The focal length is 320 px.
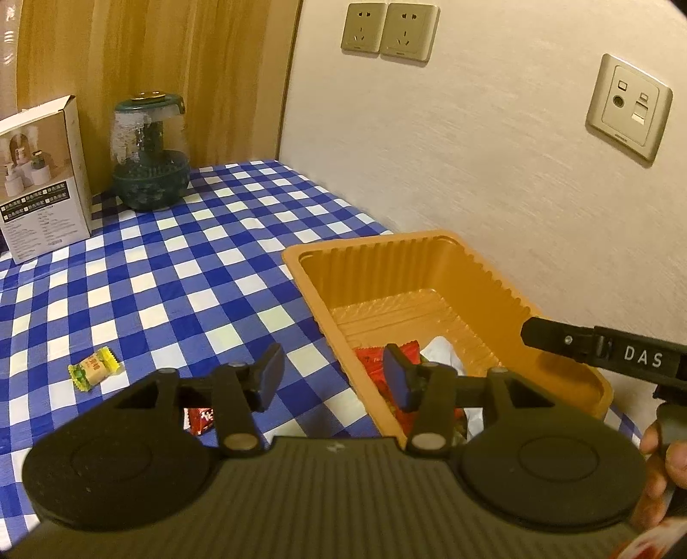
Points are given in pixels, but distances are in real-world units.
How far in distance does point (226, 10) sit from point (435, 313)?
57.3 cm

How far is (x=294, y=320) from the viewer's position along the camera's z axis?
0.306 metres

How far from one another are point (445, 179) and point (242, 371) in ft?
1.202

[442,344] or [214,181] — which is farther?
[214,181]

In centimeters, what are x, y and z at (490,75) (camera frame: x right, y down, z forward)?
(18.0, -22.6, 28.7)

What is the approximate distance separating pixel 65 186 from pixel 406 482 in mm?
445

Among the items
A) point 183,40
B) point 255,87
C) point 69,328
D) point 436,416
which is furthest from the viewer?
point 255,87

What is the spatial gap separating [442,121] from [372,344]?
0.285m

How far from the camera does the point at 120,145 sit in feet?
1.114

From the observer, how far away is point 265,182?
0.543m

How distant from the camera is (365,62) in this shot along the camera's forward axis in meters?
0.414

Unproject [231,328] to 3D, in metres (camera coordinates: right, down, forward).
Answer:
(-0.095, 0.053, 0.285)

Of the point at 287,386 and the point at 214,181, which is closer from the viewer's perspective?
the point at 287,386

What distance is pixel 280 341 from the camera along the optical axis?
0.283 meters

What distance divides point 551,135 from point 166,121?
473 millimetres

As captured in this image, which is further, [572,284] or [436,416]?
[572,284]

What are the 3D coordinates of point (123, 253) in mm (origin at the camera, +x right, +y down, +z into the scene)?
(-263, -23, 337)

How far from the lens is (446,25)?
0.297m

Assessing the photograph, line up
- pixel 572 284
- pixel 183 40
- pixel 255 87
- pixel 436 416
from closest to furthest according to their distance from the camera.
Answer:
pixel 436 416
pixel 572 284
pixel 183 40
pixel 255 87

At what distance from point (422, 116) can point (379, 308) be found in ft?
0.841

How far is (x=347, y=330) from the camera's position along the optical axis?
1.006 feet

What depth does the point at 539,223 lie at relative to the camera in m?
0.303

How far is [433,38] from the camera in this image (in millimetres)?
318
